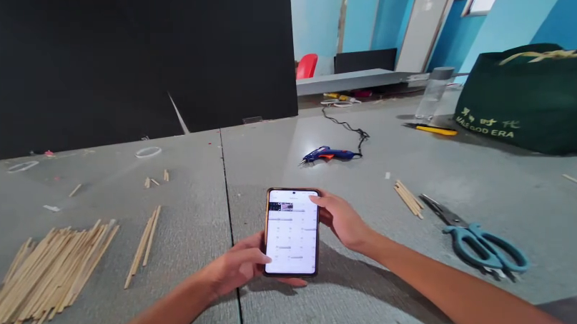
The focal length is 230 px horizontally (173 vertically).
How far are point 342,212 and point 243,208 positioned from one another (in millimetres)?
261

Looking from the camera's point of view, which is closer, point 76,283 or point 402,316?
point 402,316

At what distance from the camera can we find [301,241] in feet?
1.05

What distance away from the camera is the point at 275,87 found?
918mm

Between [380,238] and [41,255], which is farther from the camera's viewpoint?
[41,255]

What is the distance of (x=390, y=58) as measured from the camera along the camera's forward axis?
4.64m

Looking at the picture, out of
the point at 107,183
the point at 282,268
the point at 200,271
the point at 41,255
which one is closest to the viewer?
the point at 200,271

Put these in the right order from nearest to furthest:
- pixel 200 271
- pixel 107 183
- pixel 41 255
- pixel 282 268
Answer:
pixel 200 271
pixel 282 268
pixel 41 255
pixel 107 183

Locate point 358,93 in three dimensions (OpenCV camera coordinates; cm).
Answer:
(33.4, -43.0, 122.9)

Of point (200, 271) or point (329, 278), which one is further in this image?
point (329, 278)

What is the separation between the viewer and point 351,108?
105.5 centimetres

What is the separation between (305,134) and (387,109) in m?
0.41

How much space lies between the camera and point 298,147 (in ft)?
2.46

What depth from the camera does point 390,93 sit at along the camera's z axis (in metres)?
1.25

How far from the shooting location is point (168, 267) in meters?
0.36

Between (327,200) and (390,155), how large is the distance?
1.459 ft

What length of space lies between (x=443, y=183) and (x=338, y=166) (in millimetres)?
238

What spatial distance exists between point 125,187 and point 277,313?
0.57 metres

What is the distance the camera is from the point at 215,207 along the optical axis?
0.50 meters

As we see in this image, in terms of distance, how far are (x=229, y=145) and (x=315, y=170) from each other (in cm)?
34.3

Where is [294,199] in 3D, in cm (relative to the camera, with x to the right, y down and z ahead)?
(0.8, 7.3, 33.4)

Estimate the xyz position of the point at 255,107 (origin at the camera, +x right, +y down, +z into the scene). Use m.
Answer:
(-0.135, -0.276, 0.947)

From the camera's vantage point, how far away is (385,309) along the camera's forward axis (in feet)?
0.94
